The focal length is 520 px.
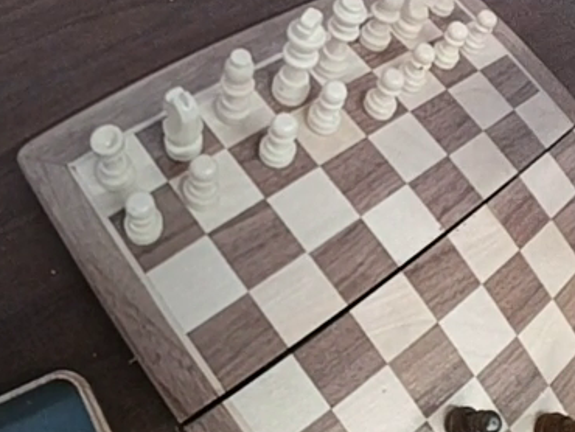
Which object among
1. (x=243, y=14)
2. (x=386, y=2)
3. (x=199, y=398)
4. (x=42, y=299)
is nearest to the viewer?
(x=199, y=398)

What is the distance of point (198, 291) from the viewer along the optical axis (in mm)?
207

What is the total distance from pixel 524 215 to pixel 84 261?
211mm

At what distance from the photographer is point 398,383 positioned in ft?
0.678

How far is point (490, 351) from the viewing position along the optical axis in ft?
0.720

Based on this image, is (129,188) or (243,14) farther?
(243,14)

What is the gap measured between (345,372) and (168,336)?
0.073m

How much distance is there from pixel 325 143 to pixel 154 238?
0.298ft

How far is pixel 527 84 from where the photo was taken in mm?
287

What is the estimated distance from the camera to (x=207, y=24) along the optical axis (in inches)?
11.54

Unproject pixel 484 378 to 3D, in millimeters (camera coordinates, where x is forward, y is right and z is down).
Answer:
(214, 89, 70)

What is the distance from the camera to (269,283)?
0.698ft

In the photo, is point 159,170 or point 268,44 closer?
point 159,170

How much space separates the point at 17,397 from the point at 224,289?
4.04 inches

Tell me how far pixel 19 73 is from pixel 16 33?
0.109ft

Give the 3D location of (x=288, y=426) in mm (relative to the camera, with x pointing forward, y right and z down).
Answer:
(192, 1, 81)

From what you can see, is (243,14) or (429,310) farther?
(243,14)

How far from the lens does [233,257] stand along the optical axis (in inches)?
8.45

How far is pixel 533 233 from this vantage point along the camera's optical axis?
0.247 meters

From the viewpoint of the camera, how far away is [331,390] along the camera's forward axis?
20.0 centimetres

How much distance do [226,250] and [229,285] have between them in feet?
0.048

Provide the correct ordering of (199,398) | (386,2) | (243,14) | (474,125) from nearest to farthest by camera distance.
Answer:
1. (199,398)
2. (386,2)
3. (474,125)
4. (243,14)

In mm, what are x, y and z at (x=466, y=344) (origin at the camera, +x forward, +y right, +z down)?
(219, 80, 55)
